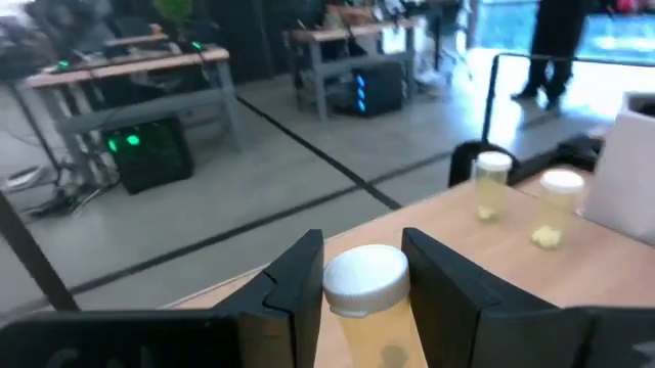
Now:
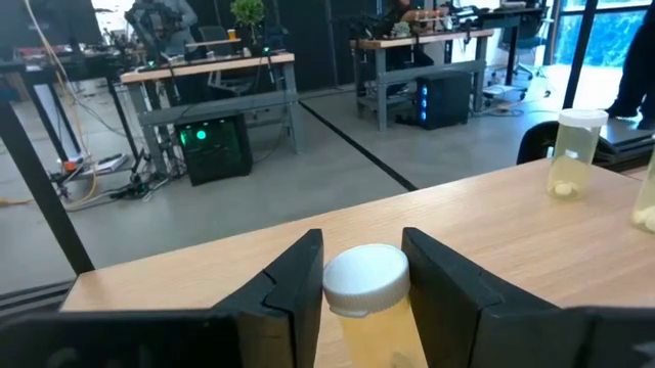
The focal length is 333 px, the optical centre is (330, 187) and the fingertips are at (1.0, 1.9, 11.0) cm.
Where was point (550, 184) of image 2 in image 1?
[475, 208]
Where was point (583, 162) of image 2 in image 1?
[499, 183]
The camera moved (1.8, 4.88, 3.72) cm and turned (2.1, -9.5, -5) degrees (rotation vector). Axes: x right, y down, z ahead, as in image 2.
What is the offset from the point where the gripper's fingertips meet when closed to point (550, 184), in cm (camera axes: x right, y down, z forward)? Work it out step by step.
In image 1: (475, 208)
Lens distortion: small
Without the rotation = (475, 208) rotated by (-2.1, 9.5, 5) degrees = (544, 239)
Disparity in y = 239 - 184 = 55 px
Pixels from centre = 239 - 187 = 52 px
Depth = (focal length × move down - pixels from centre × move ahead) / disparity = (333 × 4.88 - 52 × 3.72) / 55 = (1625.04 - 193.44) / 55 = 1431.6 / 55 = 26.0 cm
Right of the camera ≈ 17.4 cm
Down from the camera ≈ -0.2 cm
From the fingertips = (right, down, depth) - fingertips = (17.4, -0.2, 26.0) - (1.0, 1.9, 11.0) = (16.4, -2.1, 15.0) cm
Is that point where the fingertips would close? no
